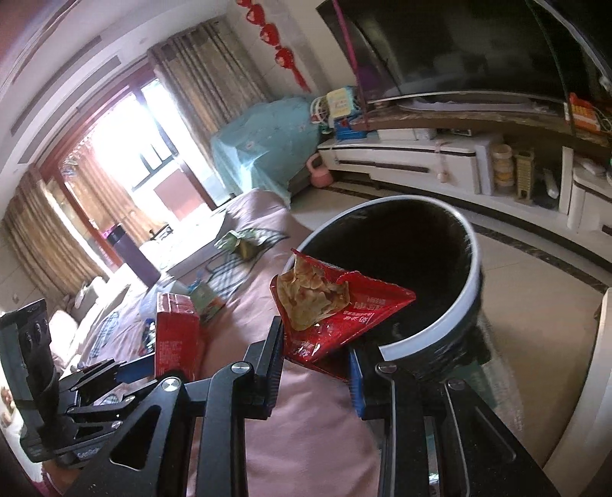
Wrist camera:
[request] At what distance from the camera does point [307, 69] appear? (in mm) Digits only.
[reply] 1347
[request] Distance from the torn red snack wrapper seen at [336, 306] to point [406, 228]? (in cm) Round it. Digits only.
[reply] 20
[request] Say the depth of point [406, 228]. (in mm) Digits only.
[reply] 277
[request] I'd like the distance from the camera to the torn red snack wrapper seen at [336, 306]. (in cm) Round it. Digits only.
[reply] 11
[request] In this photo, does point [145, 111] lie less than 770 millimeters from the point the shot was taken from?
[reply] No.
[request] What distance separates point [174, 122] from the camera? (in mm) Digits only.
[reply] 1894
